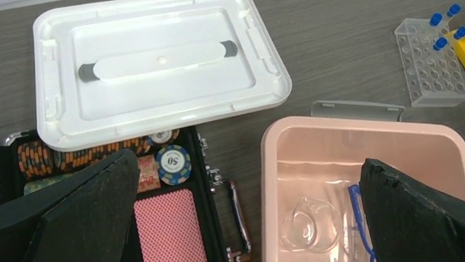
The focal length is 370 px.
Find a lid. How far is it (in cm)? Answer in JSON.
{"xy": [160, 62], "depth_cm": 48.3}
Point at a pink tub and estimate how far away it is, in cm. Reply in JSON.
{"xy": [316, 149], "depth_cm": 41.1}
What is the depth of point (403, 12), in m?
0.62
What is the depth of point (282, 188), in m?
0.47
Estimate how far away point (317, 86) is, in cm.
54.1
